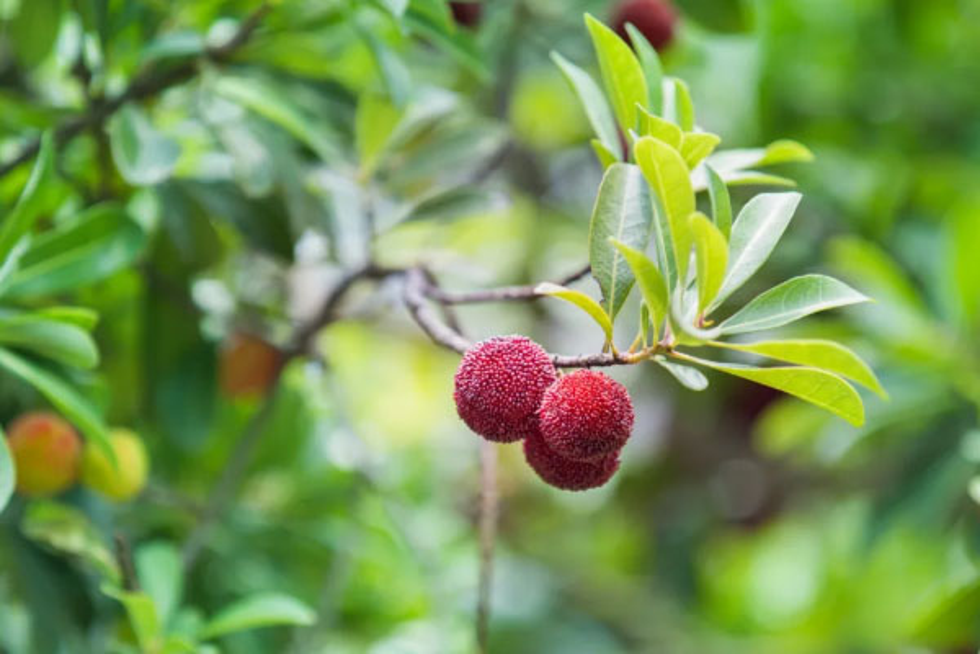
(1) Estimate the red bayberry fruit at pixel (502, 386)'s real width, not how big it looks in the image. Report lengths in centimeters.
Solution: Approx. 2.3 cm.
(2) Before I do anything, I need to know how wide the unripe green fruit at pixel (123, 470) is. Report lengths in centimeters.
Solution: Approx. 2.0 cm.
(3) Tell me how far into the scene the red bayberry fruit at pixel (502, 386) sits, measured from the camera. Report lengths in centimeters.
Solution: Approx. 36.4 cm.
